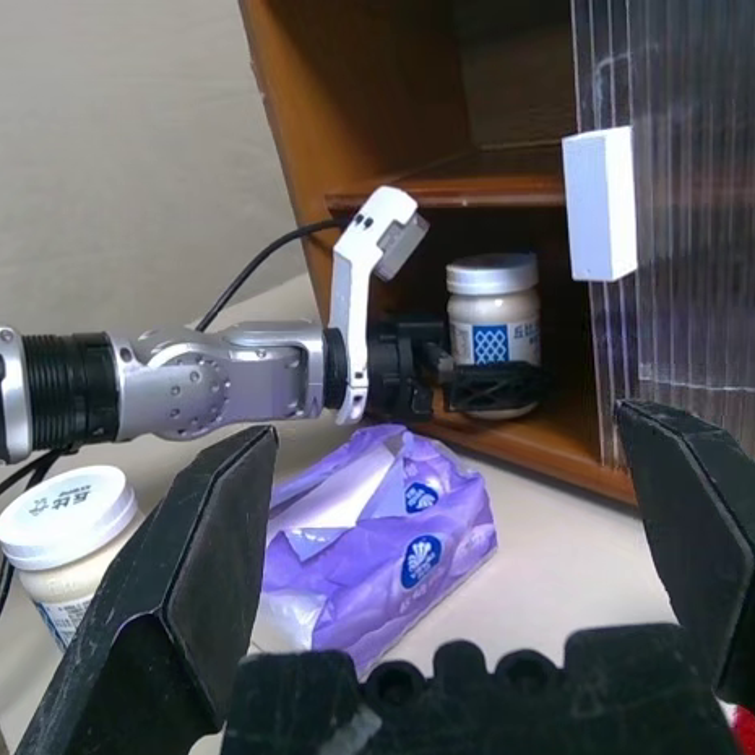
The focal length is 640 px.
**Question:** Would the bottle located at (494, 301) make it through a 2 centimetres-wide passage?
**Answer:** No.

